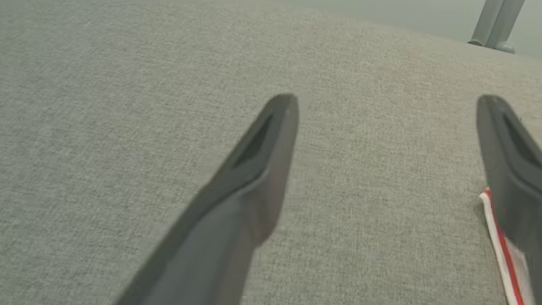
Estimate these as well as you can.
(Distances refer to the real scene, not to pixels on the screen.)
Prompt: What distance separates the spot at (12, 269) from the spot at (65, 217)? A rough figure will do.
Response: 1 inch

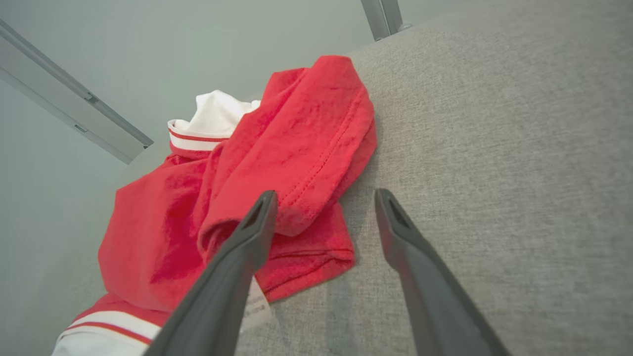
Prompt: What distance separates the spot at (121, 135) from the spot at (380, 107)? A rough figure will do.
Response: 43 inches

